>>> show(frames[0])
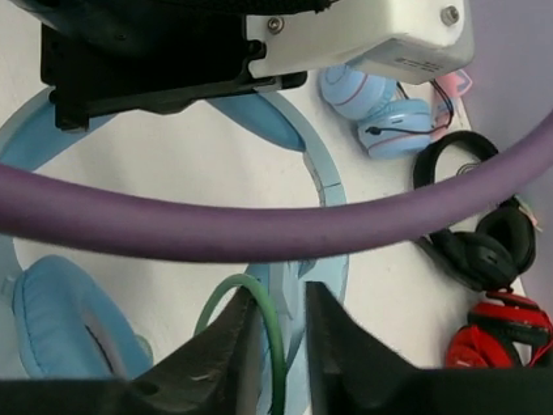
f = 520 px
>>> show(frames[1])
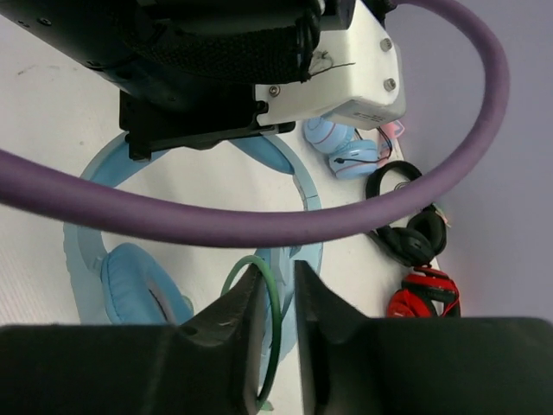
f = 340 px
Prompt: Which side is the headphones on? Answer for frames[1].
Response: right

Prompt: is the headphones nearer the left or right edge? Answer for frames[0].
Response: right

